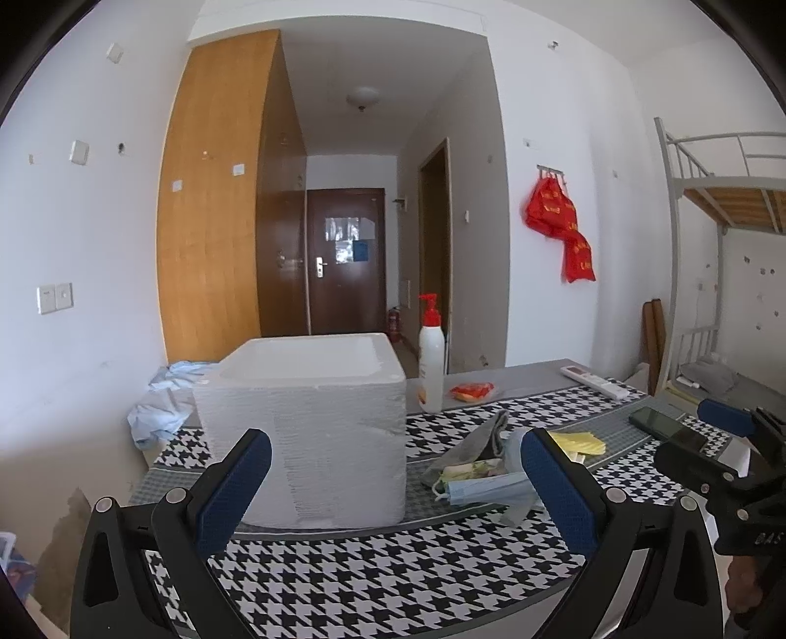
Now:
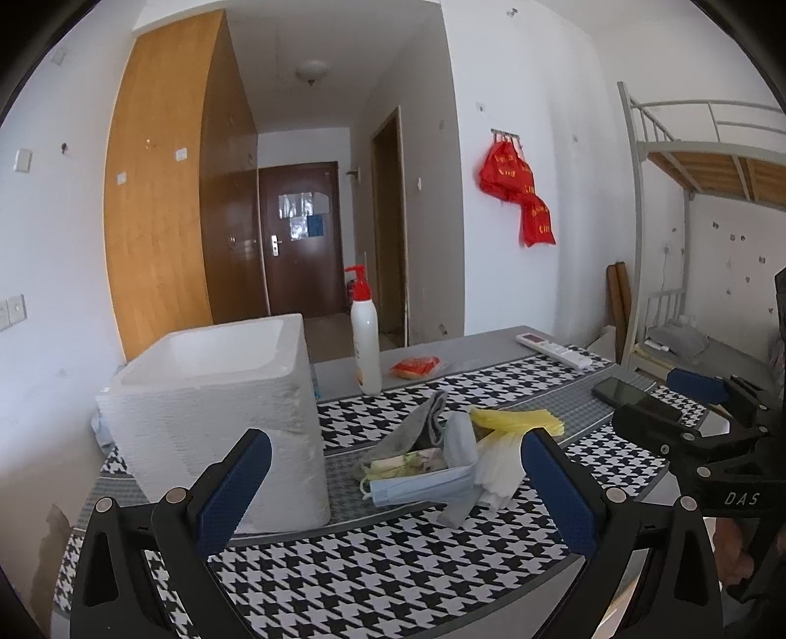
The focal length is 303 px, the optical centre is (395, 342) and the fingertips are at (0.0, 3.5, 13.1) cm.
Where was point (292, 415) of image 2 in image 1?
[398, 417]
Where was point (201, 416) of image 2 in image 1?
[313, 413]
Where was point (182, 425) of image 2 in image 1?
[291, 421]
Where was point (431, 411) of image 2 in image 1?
[495, 427]
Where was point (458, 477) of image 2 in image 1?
[523, 480]
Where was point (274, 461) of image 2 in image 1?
[372, 458]
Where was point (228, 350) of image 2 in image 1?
[327, 358]
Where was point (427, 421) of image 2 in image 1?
[491, 436]
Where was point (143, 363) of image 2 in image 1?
[237, 362]
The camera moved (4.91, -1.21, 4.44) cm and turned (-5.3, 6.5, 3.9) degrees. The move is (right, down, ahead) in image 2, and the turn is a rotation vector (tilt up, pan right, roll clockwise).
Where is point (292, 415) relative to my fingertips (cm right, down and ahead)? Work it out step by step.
Match in image 1: (398, 417)
Lens distortion: too large to triangulate
Depth ≈ 19.4 cm
Right of the camera ≈ -7.0 cm
Down from the camera ≈ 5.0 cm
Offset = (right, down, depth) − fingertips = (-7.0, 5.0, 19.4) − (0.0, 3.5, 13.1) = (-7.0, 1.5, 6.3) cm
Between the fingers? no
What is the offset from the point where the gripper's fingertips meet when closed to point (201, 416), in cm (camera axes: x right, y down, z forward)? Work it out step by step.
Match in image 1: (313, 413)
Lens distortion: too large to triangulate
Depth ≈ 17.3 cm
Right of the camera ≈ -13.4 cm
Down from the camera ≈ 5.1 cm
Offset = (right, down, depth) − fingertips = (-13.4, 5.1, 17.3) − (0.0, 3.5, 13.1) = (-13.4, 1.6, 4.2) cm
Between the fingers? no
